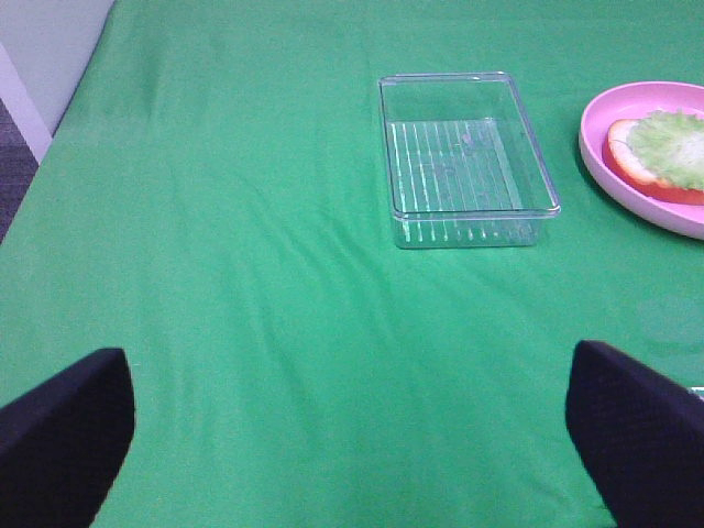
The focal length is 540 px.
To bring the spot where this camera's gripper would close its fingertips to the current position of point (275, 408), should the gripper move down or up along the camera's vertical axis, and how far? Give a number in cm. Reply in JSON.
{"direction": "down", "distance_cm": 8.3}

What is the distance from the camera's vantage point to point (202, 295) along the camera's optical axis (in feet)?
1.413

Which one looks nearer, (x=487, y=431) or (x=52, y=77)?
(x=487, y=431)

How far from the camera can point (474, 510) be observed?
0.333 meters

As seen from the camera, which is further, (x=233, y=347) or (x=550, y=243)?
(x=550, y=243)

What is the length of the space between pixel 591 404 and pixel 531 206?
390mm

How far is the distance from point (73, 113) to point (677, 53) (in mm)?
697

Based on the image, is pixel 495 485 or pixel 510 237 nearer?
pixel 495 485

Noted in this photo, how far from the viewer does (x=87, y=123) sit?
0.569 m

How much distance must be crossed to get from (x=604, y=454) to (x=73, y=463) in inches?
3.91

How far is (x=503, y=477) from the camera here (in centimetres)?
34.5

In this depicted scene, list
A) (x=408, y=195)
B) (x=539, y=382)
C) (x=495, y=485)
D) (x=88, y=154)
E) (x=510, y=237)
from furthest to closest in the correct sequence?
(x=88, y=154) > (x=408, y=195) > (x=510, y=237) > (x=539, y=382) > (x=495, y=485)

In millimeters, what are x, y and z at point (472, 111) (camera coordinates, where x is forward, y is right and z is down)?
(572, 129, -135)

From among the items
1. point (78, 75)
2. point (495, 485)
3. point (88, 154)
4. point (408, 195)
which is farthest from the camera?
point (78, 75)

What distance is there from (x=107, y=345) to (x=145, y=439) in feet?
0.292

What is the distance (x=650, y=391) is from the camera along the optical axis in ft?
0.309

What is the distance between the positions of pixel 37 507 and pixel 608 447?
0.331 ft

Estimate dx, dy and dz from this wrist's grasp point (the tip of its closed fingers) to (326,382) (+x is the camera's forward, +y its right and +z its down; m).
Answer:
(0.263, -0.017, 0.069)

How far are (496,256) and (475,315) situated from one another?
0.063 m

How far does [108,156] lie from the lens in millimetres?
537

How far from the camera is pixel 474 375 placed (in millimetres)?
388

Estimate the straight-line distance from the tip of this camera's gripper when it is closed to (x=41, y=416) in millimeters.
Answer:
59

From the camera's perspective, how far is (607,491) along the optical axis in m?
0.107

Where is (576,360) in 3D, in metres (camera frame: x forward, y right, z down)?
(0.118, 0.049, 0.026)

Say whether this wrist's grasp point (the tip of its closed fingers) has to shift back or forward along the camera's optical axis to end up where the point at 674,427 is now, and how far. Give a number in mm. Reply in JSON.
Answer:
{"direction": "back", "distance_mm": 34}

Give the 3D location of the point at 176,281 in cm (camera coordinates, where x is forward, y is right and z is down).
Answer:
(44.0, -14.0, 3.3)

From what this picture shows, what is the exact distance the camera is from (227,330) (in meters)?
0.410
